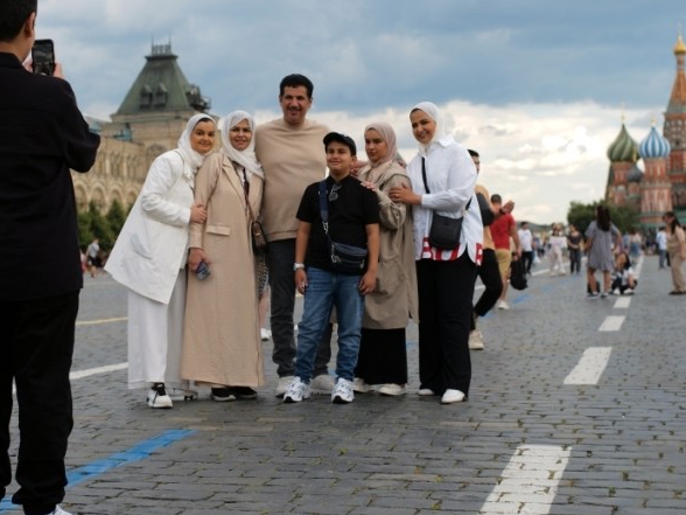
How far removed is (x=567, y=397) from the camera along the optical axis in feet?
27.8

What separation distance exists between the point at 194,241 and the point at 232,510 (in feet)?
11.2

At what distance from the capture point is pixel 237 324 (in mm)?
8190

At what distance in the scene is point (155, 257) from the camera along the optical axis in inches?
321

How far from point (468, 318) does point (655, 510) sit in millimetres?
3407

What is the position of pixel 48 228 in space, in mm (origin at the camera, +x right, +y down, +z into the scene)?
(-1071, -105, 4508)

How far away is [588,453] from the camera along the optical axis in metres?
6.25

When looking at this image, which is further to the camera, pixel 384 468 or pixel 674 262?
pixel 674 262

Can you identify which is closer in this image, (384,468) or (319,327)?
(384,468)

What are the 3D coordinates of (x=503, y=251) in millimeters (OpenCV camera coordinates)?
(2166, -82, 17008)

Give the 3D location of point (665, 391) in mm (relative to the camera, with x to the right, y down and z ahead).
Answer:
(2207, 916, 8713)

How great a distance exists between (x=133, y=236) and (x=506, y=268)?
9938 millimetres

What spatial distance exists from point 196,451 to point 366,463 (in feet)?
3.05

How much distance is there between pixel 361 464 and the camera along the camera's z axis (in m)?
5.99

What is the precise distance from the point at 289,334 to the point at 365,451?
2632 millimetres

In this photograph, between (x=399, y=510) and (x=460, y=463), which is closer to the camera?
(x=399, y=510)

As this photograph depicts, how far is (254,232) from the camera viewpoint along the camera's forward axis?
8.69 metres

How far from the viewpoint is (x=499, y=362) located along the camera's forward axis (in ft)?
36.3

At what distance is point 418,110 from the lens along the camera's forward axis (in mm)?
8512

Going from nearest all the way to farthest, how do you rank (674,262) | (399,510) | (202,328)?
(399,510) → (202,328) → (674,262)

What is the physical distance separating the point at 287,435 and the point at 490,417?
1.36 meters

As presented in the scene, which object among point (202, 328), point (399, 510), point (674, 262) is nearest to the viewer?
point (399, 510)

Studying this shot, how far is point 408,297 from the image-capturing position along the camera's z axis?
27.7 ft
